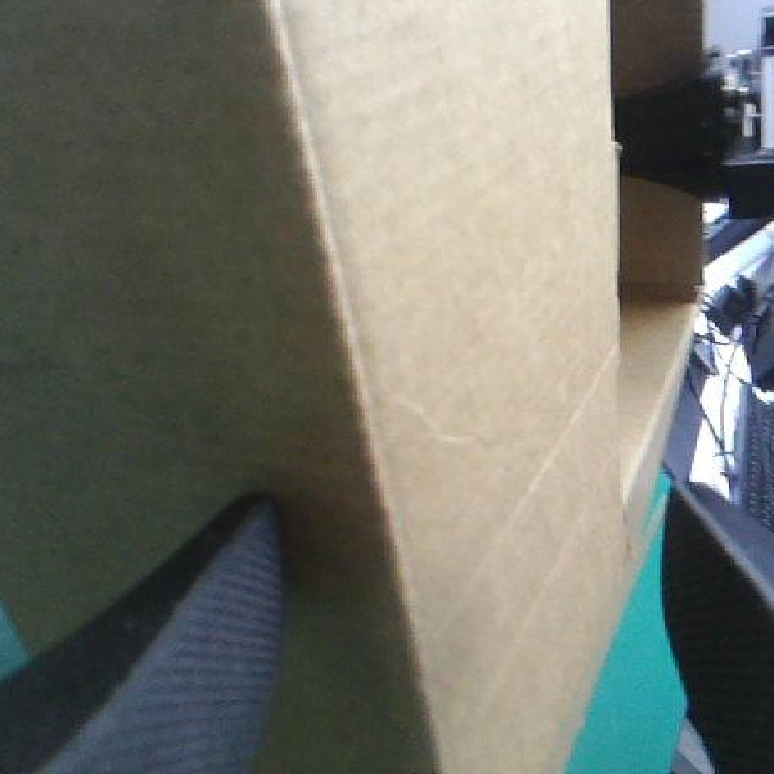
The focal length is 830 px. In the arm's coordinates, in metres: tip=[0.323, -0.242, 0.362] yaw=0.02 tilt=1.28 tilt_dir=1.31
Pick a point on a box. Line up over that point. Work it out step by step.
Box: pixel (278, 225)
Going straight down, the gripper lands at: (428, 577)
Offset right in the picture ≈ -0.049 m
Offset up in the picture ≈ 0.014 m
Picture right, in the arm's axes = (cos(yaw), sin(yaw)) = (cos(0.02), sin(0.02)) = (1.000, 0.020)
Picture up, in the arm's axes = (-sin(yaw), cos(yaw)) = (-0.020, 1.000)
Move = offset right × picture right + offset up × picture up = -0.049 × (1.000, 0.020) + 0.014 × (-0.020, 1.000) = (-0.049, 0.013) m
Goal = tip + move = (0.323, -0.242) + (-0.049, 0.013) = (0.274, -0.229) m
Length of the move = √((-0.049)² + 0.013²) = 0.051 m
Lined up before moving (within 0.02 m)? 0.051 ≥ 0.02, so no
